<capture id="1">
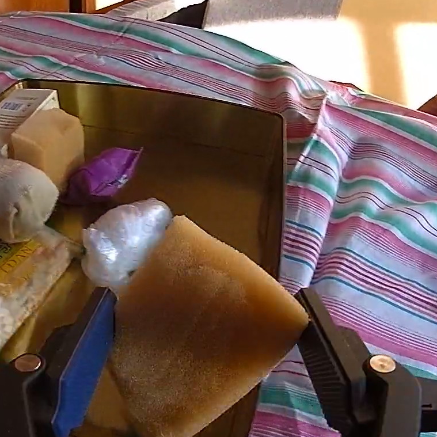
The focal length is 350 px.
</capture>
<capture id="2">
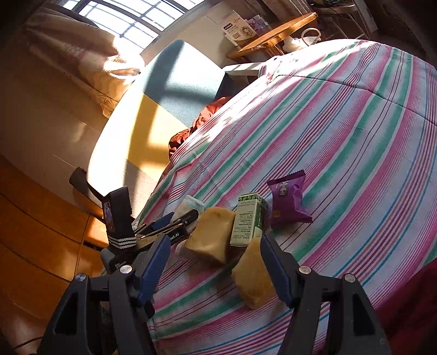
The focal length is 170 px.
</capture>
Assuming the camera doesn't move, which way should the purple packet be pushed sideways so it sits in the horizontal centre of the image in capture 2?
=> left
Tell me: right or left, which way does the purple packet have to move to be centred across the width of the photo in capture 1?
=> right
